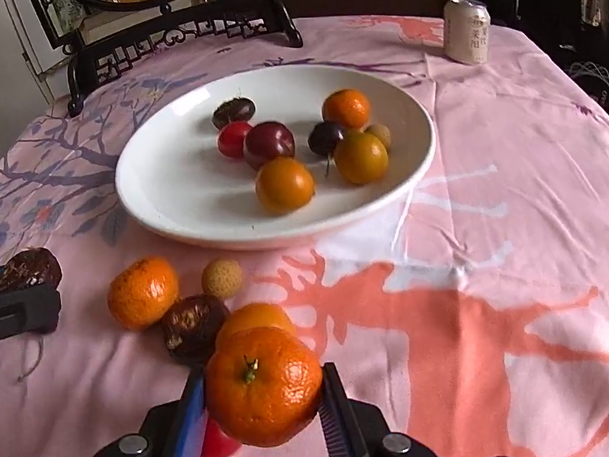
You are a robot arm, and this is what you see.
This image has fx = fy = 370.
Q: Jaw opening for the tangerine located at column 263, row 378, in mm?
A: 34 mm, roughly.
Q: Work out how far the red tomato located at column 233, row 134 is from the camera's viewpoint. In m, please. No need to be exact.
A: The depth is 0.28 m.
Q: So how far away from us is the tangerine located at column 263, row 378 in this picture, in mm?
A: Looks like 101 mm.
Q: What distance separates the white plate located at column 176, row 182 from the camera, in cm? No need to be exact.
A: It's 29 cm away.
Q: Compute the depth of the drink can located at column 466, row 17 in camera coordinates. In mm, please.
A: Depth: 328 mm.
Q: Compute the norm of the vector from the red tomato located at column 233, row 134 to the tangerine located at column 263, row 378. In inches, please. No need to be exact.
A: Approximately 9 in.
